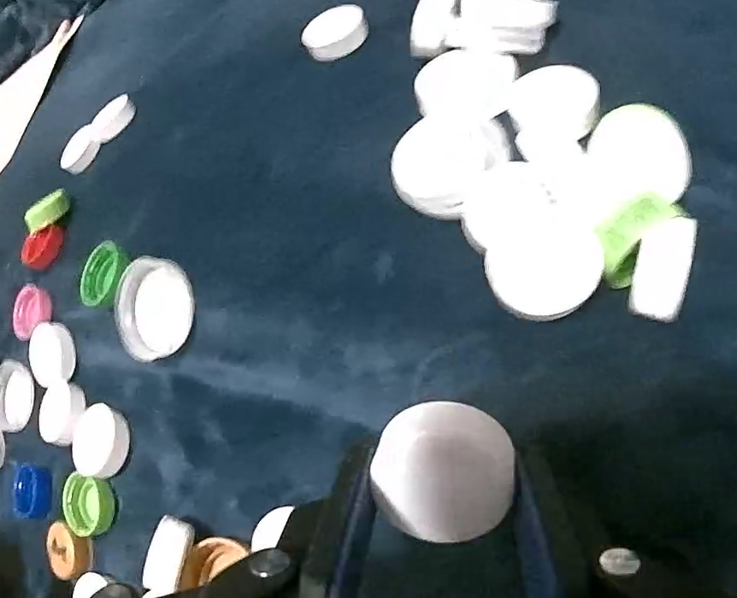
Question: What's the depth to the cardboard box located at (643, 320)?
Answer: No cardboard box in view.

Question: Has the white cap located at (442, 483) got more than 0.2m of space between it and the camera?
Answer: No.

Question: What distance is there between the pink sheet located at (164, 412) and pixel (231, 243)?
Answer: Not found.

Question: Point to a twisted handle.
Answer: No twisted handle visible.

